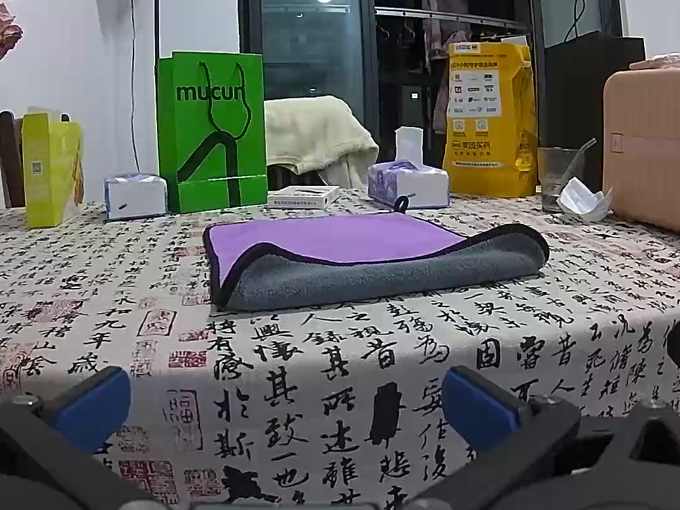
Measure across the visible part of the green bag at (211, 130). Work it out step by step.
Actual size ~ 18.2 cm
Endpoints: (158, 133), (264, 129)
Apparent size = sqrt((264 - 158)**2 + (133 - 129)**2) = 106 px
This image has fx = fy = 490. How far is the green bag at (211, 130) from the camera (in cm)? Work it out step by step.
Depth = focal length * actual size / apparent size = 490 * 18.2 / 106 = 84.1 cm
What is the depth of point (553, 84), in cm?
87.7
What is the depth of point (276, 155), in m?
1.712
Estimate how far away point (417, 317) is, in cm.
32.2
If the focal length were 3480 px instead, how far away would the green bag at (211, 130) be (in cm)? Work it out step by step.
Depth = focal length * actual size / apparent size = 3480 * 18.2 / 106 = 597.5 cm
